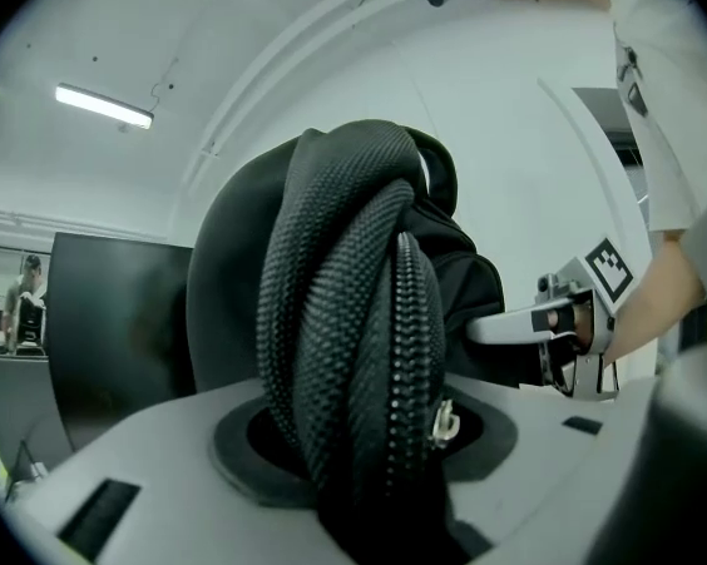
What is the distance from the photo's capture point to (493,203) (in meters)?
0.470

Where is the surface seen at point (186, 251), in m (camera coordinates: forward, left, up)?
(0.296, 0.323, 0.058)

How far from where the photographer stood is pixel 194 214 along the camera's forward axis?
2.149 meters

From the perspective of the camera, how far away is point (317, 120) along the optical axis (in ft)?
3.265

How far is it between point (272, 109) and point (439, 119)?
1732 millimetres

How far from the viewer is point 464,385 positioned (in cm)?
7.8

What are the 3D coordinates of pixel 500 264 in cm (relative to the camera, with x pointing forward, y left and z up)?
(45.9, -42.5, 4.9)

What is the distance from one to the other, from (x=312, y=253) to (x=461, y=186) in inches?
26.16

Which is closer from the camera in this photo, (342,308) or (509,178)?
(342,308)

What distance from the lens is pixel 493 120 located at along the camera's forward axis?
1.465 feet

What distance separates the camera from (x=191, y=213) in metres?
2.132

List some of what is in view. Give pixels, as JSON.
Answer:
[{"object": "thick woven strap", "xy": [360, 335]}]

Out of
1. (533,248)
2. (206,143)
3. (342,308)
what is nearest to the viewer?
(342,308)

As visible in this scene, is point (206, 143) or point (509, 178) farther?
point (206, 143)

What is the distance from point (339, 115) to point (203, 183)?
2.231 meters

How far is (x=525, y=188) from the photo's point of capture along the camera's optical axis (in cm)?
40.9

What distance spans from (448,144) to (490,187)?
235 mm

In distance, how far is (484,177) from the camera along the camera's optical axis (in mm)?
483
